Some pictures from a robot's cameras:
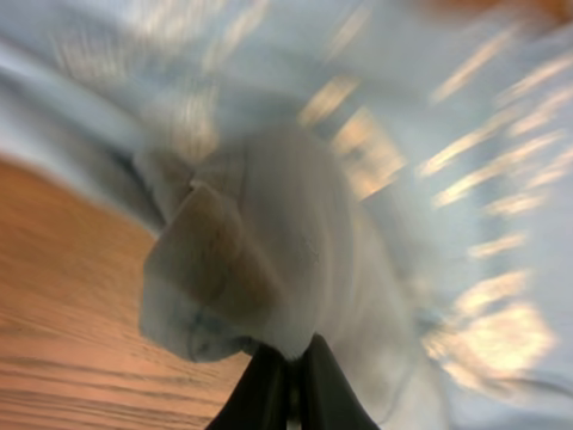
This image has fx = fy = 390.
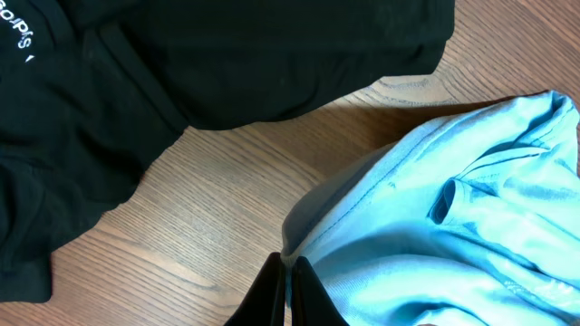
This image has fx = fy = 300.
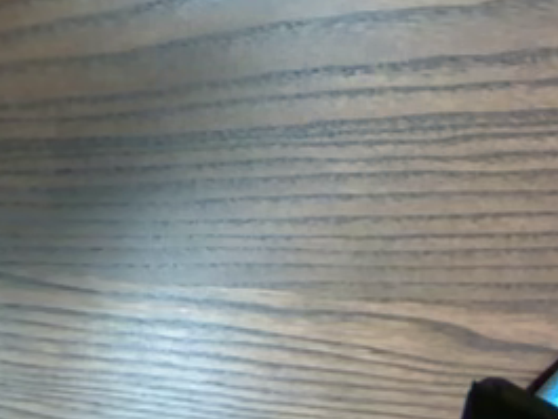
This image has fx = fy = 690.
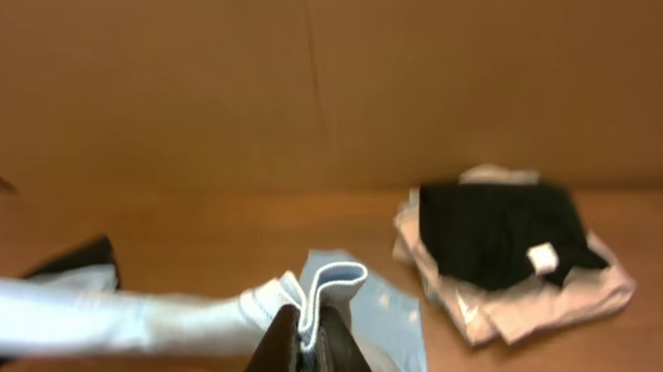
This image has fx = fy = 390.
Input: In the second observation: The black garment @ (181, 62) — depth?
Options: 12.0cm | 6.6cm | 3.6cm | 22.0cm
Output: 22.0cm
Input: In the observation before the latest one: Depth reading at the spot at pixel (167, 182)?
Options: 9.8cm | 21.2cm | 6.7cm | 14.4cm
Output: 21.2cm
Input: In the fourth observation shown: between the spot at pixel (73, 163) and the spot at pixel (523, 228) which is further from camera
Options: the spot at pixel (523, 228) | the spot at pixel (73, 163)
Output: the spot at pixel (73, 163)
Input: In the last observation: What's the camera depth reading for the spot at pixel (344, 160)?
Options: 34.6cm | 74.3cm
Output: 74.3cm
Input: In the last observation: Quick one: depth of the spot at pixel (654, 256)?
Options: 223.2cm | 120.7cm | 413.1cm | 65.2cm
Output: 65.2cm
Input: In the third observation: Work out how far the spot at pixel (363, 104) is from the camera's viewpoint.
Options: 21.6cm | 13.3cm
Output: 21.6cm
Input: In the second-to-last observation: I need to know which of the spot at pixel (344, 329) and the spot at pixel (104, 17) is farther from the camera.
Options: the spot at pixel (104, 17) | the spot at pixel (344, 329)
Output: the spot at pixel (344, 329)
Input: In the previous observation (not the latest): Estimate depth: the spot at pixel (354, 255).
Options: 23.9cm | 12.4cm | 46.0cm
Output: 23.9cm
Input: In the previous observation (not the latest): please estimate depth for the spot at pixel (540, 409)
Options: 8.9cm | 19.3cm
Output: 8.9cm
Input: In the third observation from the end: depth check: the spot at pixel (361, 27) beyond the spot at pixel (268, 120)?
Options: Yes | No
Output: No
